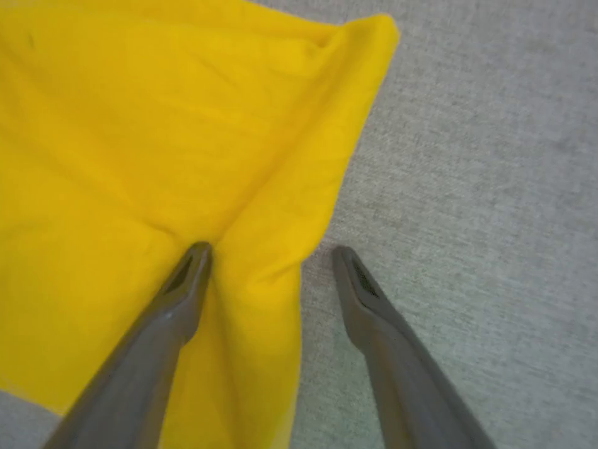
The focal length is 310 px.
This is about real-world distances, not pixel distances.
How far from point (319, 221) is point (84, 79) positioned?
91 mm

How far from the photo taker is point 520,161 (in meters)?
0.097

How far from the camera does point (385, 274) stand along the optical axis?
0.099m

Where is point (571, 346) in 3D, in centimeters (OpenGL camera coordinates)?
(7.8, -3.5, -9.6)

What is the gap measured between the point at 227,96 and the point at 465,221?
8.3cm

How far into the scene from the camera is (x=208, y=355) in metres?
0.100

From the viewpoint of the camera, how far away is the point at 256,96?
98mm

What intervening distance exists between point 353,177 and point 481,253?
0.143 feet

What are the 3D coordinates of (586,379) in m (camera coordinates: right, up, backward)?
(0.083, -0.045, -0.096)

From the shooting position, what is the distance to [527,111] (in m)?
0.096

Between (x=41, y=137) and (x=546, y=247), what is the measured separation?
0.165 meters

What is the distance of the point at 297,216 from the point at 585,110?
87 mm

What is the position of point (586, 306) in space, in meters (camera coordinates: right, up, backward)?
(0.082, -0.024, -0.096)

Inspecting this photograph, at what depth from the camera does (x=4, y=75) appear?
3.72 inches

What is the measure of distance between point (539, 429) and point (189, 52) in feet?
0.511

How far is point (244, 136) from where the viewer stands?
9.9 cm

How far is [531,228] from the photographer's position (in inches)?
3.85

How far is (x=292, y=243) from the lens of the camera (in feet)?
0.303
